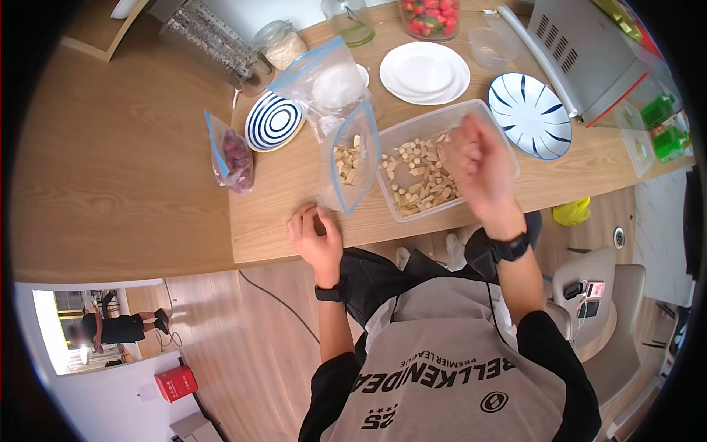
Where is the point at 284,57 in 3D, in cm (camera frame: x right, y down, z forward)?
(-17.9, -42.1, 44.5)

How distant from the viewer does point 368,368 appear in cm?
33.5

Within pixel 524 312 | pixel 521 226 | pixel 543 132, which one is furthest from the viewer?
pixel 543 132

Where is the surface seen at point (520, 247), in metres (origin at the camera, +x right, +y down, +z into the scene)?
(0.208, 0.032, 0.228)

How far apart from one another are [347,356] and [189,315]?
228.0 centimetres

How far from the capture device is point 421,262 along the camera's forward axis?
0.650 m

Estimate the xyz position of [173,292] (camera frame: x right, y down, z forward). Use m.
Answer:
(-2.032, 0.790, 1.836)

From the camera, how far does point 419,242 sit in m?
1.182

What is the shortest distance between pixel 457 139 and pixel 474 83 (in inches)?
10.80

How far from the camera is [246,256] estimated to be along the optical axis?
0.495 m

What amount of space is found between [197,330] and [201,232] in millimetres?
2084

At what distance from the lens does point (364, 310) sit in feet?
1.942

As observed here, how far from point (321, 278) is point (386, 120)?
32.6 centimetres

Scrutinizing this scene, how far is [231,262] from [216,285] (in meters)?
1.490

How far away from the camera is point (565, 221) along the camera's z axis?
33.65 inches

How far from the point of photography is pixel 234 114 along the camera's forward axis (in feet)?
1.827

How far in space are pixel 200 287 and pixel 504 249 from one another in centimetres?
227.5

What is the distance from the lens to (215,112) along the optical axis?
49.7 cm

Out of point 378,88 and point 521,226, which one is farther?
point 378,88

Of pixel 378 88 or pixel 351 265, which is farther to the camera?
pixel 351 265

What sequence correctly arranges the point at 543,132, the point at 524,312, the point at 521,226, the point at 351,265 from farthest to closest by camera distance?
the point at 351,265
the point at 543,132
the point at 524,312
the point at 521,226

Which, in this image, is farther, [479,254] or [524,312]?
[524,312]

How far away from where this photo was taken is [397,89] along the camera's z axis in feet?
1.313
